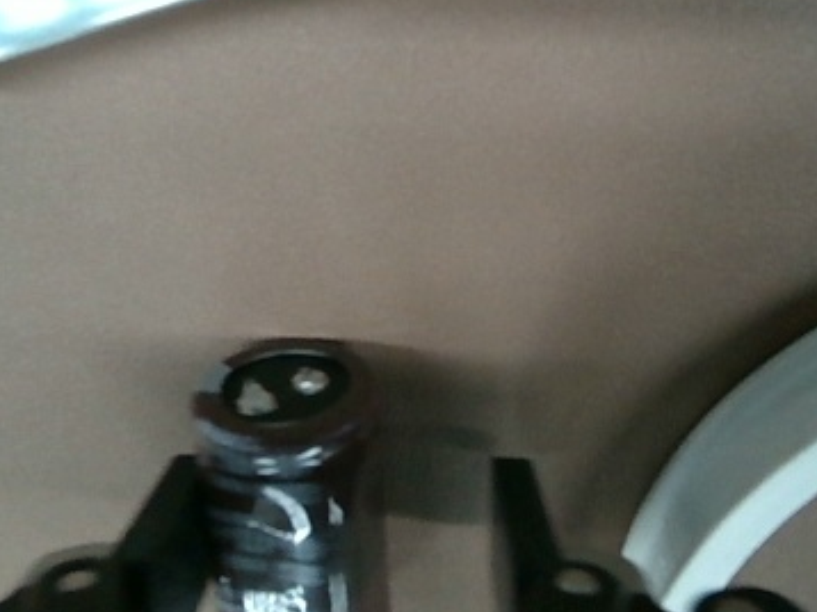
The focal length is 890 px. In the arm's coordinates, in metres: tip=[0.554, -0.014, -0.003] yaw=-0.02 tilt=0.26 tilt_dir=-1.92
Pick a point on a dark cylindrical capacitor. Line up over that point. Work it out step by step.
Dark cylindrical capacitor: pixel (290, 556)
Going straight down, the gripper lands at: (348, 533)
Gap right in the image ≈ -0.004 m
Gap up in the image ≈ 0.018 m, ignoring height (the point only appears below the landing spot because of the viewpoint)
Image right, in the arm's axes = (cos(yaw), sin(yaw)) = (cos(-0.02), sin(-0.02)) = (1.000, -0.020)
Image up, in the arm's axes = (-sin(yaw), cos(yaw)) = (0.020, 1.000)
Move = gap right × image right + gap up × image up = -0.004 × (1.000, -0.020) + 0.018 × (0.020, 1.000) = (-0.004, 0.018) m
New position = tip + move = (0.554, -0.014) + (-0.004, 0.018) = (0.550, 0.004) m
Distance to move = √((-0.004)² + 0.018²) = 0.018 m
Already lined up (within 0.02 m)? 0.018 < 0.02, so yes
